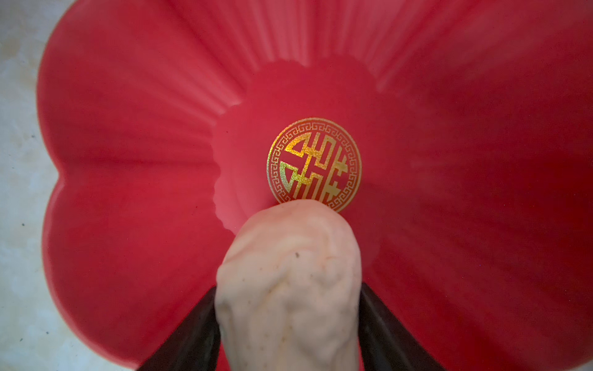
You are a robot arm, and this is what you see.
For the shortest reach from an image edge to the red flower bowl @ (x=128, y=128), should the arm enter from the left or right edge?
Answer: left
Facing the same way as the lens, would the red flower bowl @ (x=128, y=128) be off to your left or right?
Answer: left
